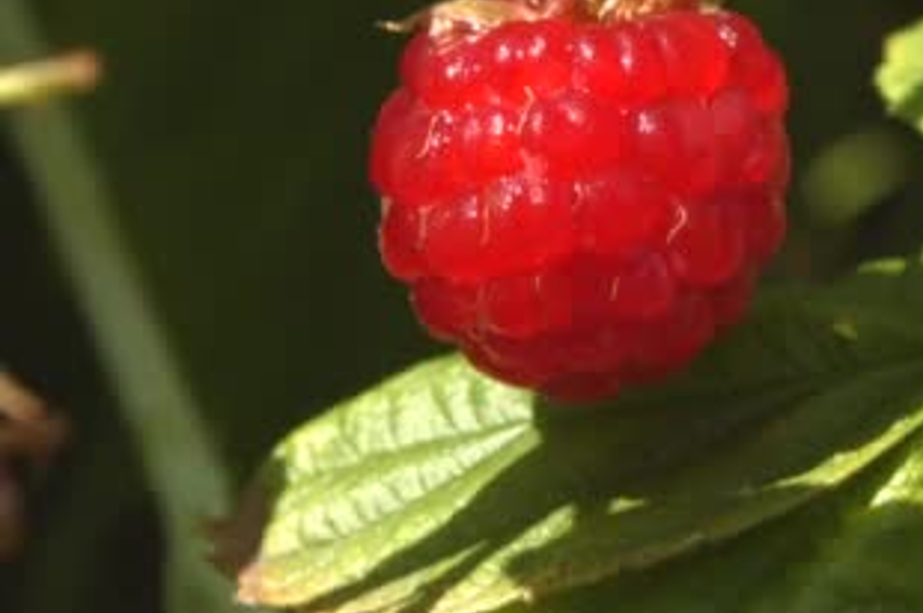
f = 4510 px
From the ripe raspberry fruit at (582, 180), how far is the veined green leaf at (662, 450)?
Best guess: 1.8 cm.
How wide must the gripper open to fit around the ripe raspberry fruit?
Roughly 1.9 cm.
So how far away from us is the ripe raspberry fruit in this picture?
Roughly 19.5 cm from the viewpoint.
Estimate the camera's range to the veined green leaf at (662, 450).
Its depth is about 20.8 cm.
